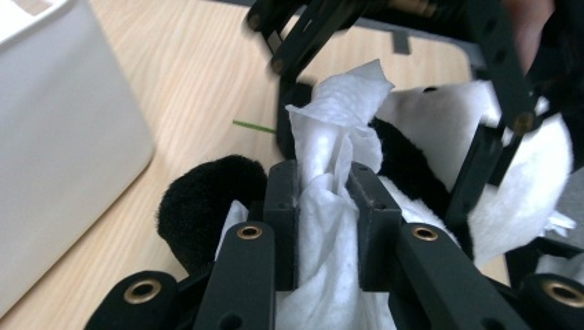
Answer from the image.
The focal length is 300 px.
the spot at [265, 139] camera distance: 28.4 cm
the bunched white wipe at [334, 129] camera depth: 9.3 cm
the spot at [427, 76] camera depth: 34.5 cm
distance from camera to the spot at [321, 263]: 8.1 cm
the bunched white wipe at [334, 129] / the spot at [270, 147] distance: 18.9 cm
camera range to the spot at [204, 128]: 28.6 cm
